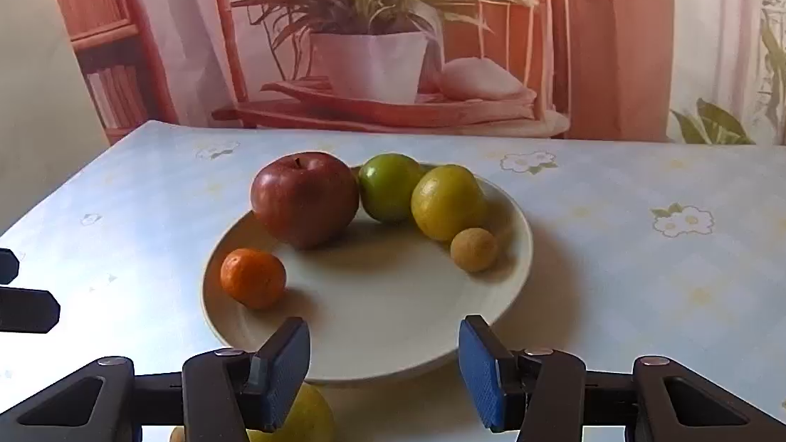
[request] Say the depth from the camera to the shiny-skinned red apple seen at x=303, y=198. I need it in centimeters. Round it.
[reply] 33 centimeters.
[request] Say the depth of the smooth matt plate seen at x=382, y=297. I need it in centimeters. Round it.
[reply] 31 centimeters.
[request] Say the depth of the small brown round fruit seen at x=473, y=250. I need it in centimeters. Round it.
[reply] 30 centimeters.
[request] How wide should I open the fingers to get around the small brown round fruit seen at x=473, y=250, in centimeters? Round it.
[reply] 3 centimeters.
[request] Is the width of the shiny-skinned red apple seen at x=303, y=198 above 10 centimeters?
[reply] No.
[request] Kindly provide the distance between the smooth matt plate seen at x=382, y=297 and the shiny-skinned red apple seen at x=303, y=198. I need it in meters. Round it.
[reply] 0.08 meters.
